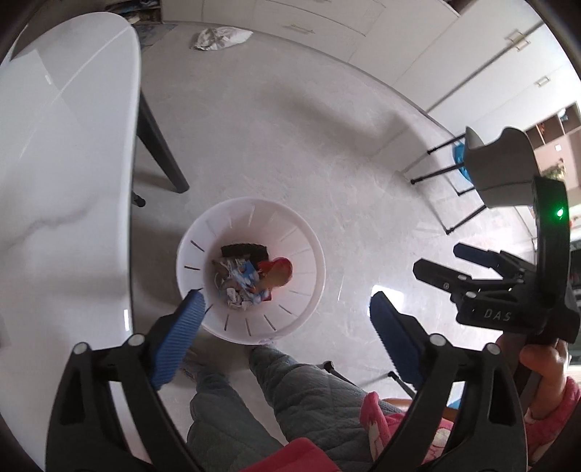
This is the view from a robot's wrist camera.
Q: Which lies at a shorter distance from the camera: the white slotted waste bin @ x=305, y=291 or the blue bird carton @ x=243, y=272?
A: The white slotted waste bin.
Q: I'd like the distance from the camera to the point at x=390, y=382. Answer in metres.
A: It's roughly 0.953 m from the lens.
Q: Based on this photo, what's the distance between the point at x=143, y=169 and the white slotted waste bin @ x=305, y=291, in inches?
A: 35.0 in or so.
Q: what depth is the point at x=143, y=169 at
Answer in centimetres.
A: Somewhere near 83.1 cm.
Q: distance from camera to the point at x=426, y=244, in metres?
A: About 1.166 m from the camera.
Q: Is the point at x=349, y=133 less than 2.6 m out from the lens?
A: Yes
